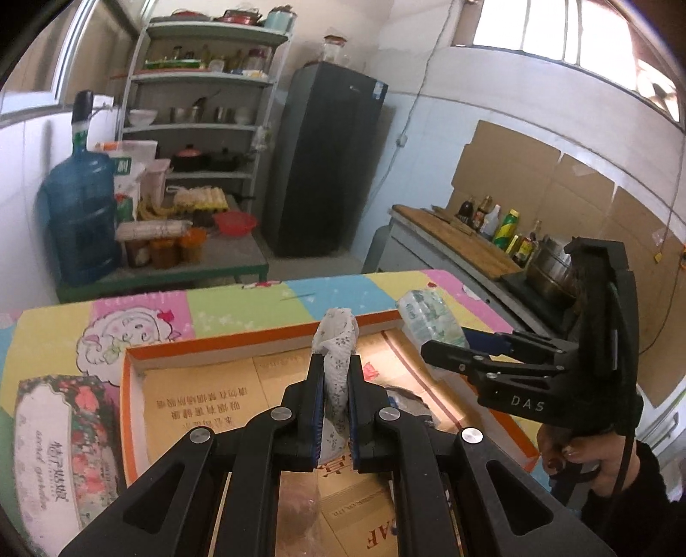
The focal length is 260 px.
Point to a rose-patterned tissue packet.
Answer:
[55,446]

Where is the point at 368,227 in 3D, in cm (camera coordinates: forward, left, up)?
(216.0, -25.3, 54.3)

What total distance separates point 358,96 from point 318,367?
1895mm

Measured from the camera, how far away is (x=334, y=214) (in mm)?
2032

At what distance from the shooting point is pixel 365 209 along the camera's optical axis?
2.148m

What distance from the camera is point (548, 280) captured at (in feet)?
2.347

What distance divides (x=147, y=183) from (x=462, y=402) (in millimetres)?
1336

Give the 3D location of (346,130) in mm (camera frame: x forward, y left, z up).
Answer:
(1592, -56, 1131)

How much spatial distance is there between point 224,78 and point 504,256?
195.8cm

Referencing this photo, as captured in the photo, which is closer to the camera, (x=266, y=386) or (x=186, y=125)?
(x=266, y=386)

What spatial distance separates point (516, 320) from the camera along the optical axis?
74.3cm

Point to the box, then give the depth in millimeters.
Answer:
(132,385), 146 millimeters

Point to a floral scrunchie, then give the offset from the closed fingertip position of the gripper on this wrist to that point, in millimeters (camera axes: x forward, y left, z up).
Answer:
[338, 343], offset (-12, -1, 12)

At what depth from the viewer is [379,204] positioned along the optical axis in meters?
2.015

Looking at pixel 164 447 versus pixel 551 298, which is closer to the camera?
pixel 164 447

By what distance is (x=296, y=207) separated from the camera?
181.3 cm

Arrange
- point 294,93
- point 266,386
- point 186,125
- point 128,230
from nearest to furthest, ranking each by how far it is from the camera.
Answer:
point 266,386 → point 128,230 → point 186,125 → point 294,93

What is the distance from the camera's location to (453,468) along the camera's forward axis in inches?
2.32

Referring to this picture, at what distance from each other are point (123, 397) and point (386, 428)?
169mm

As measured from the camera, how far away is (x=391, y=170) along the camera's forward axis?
1.851 metres
